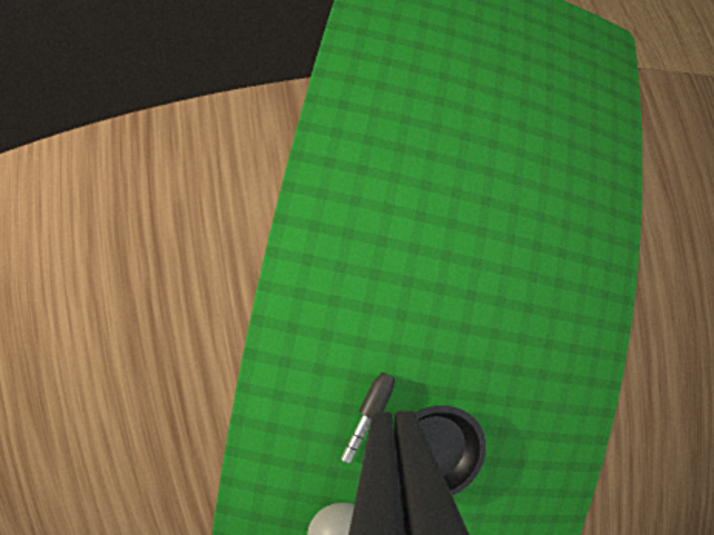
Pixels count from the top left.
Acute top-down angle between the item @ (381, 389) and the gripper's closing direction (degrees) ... 62
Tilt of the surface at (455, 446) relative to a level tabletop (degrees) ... 1
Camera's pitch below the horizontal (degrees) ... 82
